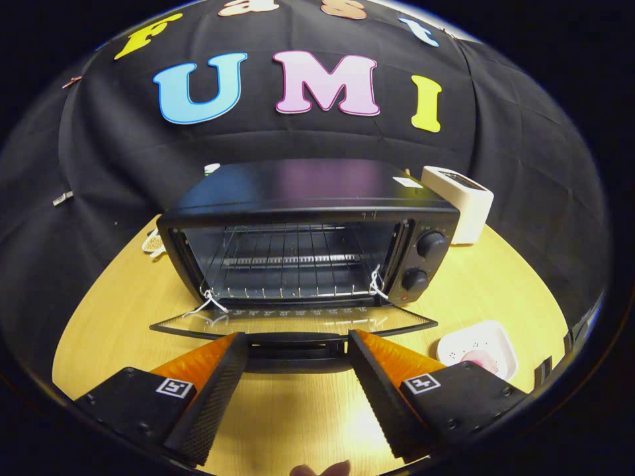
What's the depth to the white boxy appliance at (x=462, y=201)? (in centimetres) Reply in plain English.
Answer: Measured from the camera, the white boxy appliance at (x=462, y=201) is 38.3cm away.
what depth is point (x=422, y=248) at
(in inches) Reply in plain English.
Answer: The camera sees point (x=422, y=248) at a depth of 8.6in.
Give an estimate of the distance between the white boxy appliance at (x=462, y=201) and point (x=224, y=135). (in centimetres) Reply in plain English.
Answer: Measured point to point, the white boxy appliance at (x=462, y=201) and point (x=224, y=135) are 68.8cm apart.
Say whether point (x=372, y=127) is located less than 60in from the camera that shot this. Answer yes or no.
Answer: yes
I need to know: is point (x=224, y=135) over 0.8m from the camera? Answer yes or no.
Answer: no
